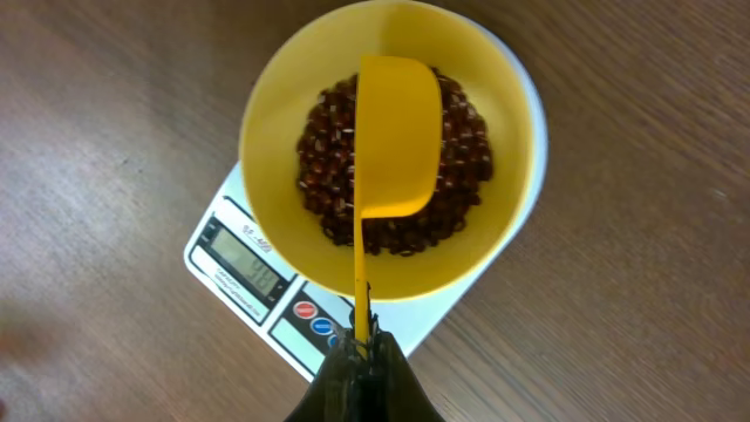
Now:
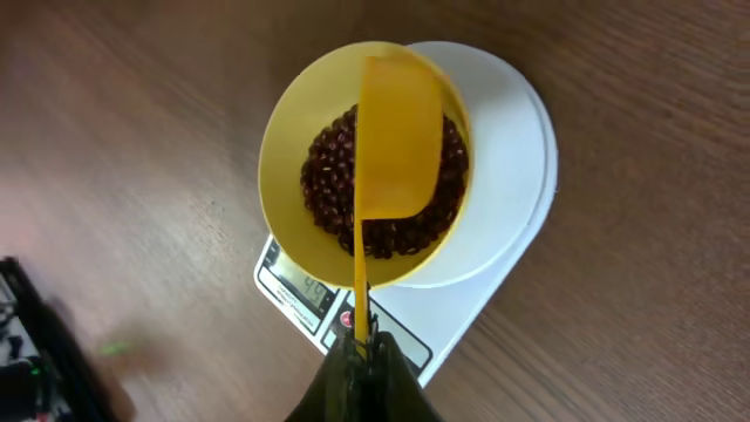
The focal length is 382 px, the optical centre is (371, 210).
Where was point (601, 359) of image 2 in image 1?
[557, 351]
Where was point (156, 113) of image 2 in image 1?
[37, 33]
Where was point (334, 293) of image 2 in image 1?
[288, 281]
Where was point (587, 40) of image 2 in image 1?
[581, 35]
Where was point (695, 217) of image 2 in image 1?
[655, 223]
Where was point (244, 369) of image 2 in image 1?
[164, 360]
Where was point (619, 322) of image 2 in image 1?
[577, 318]
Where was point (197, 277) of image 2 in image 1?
[101, 251]
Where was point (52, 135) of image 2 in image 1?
out of view
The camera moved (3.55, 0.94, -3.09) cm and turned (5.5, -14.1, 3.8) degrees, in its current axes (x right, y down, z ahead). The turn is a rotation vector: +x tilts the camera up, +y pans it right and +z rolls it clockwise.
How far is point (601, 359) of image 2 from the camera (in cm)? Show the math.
In image 1: (557, 351)
Lens distortion: small
Without the rotation = (557, 351) rotated by (-5.5, 14.1, -3.8) degrees = (718, 406)
Disparity in x = 718 - 601 = 117 px
Pixels from centre = 718 - 371 = 347 px
Depth = (focal length * move right - pixels from centre * move ahead) / disparity = (382 * 3.55 - 347 * (-3.09)) / 117 = (1356.1 - (-1072.23)) / 117 = 2428.33 / 117 = 20.8 cm
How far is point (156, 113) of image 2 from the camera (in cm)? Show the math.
In image 1: (37, 33)
Lens distortion: small
Without the rotation = (37, 33) rotated by (-5.5, 14.1, -3.8) degrees = (176, 114)
Disparity in x = 176 - 156 = 20 px
Pixels from centre = 176 - 371 = -195 px
Depth = (focal length * move right - pixels from centre * move ahead) / disparity = (382 * 3.55 - (-195) * (-3.09)) / 20 = (1356.1 - 602.55) / 20 = 753.55 / 20 = 37.7 cm
